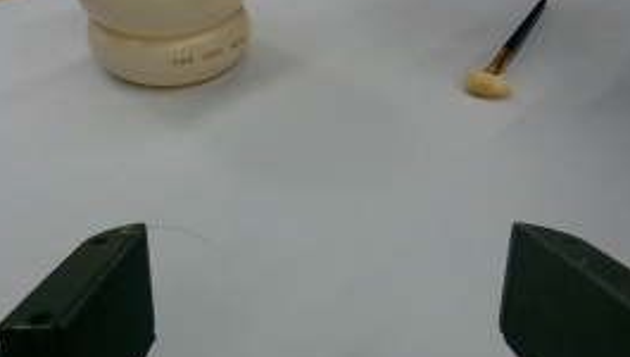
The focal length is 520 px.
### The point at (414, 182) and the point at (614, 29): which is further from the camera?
The point at (614, 29)

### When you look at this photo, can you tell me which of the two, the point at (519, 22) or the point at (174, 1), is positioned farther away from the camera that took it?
The point at (519, 22)

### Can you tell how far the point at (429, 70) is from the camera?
~347 millimetres

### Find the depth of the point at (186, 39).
~296 millimetres

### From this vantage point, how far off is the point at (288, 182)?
~256 millimetres

